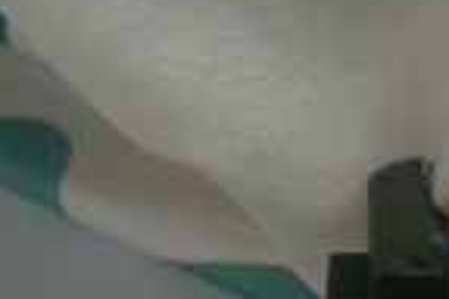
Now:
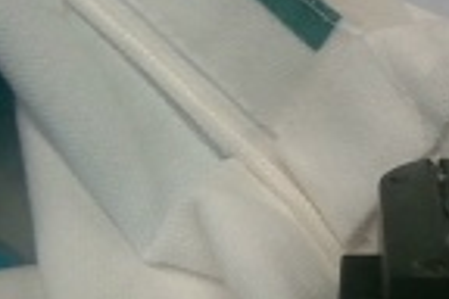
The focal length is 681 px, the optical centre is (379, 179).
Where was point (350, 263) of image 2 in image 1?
on the gripper
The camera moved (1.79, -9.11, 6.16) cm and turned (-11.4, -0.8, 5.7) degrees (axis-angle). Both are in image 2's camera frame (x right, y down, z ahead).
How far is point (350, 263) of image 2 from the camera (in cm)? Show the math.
Same point in image 1: it moves with the camera, so can't triangulate
Estimated depth ≈ 8.7 cm
